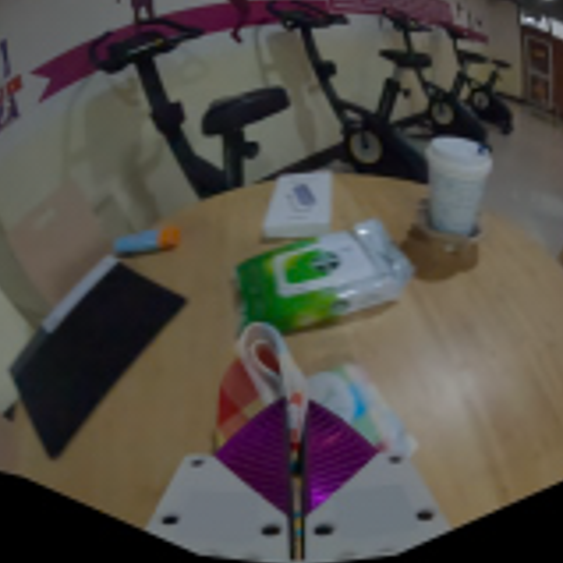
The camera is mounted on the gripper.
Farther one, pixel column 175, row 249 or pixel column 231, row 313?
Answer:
Pixel column 175, row 249.
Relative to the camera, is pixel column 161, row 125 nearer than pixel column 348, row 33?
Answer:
Yes.
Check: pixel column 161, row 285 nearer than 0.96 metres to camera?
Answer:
Yes.
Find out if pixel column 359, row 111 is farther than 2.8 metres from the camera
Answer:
No.
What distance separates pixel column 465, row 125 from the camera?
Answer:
Approx. 2.27 metres.
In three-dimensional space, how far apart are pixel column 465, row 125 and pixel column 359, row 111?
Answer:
Approx. 1.41 metres.
